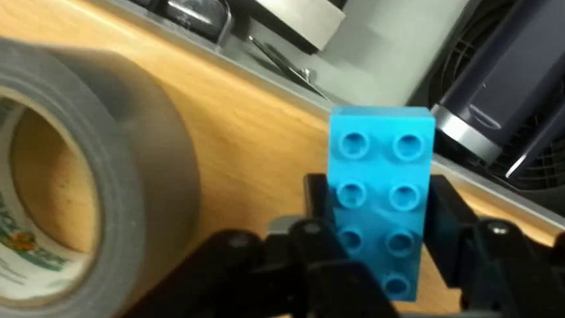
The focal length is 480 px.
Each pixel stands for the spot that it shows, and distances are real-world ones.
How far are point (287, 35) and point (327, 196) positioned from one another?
186 mm

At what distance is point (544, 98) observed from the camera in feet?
0.90

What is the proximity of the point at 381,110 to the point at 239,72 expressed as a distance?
7.5cm

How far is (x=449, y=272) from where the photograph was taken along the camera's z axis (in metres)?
0.14

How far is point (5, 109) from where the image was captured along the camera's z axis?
0.21 m

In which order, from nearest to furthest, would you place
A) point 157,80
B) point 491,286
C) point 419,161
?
point 491,286 → point 419,161 → point 157,80

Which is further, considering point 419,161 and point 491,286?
point 419,161

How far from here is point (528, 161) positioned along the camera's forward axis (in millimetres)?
301

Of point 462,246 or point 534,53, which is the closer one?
point 462,246

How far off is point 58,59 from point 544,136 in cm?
26.9

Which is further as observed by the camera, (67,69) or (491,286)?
(67,69)

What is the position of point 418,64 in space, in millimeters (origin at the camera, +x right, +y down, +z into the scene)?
(93, -64, 330)

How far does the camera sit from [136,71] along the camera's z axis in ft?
0.66

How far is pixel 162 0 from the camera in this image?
34.0 cm

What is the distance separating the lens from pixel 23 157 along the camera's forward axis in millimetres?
235

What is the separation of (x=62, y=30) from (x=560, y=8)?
25.0cm

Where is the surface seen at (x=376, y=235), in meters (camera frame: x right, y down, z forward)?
(0.031, 0.025, 0.156)

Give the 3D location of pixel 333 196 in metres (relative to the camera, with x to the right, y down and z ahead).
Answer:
(0.016, 0.012, 0.155)

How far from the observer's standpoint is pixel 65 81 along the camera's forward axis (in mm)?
165

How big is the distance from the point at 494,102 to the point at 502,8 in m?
0.07

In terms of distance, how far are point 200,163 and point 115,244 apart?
0.06m

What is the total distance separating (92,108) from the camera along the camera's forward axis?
0.17m

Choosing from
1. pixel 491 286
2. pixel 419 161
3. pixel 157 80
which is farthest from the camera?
pixel 157 80
